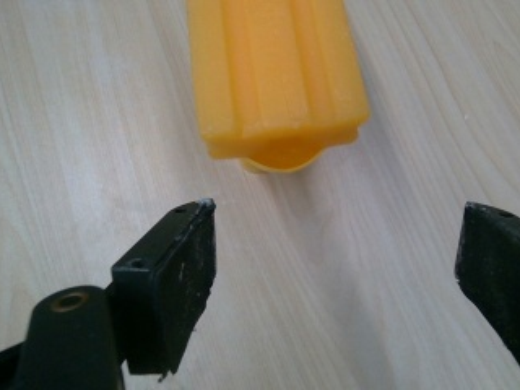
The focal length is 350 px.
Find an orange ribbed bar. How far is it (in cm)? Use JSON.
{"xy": [281, 96], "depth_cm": 14.6}
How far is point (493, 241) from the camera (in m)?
0.084
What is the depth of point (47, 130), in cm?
22.4
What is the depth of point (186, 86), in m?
0.239
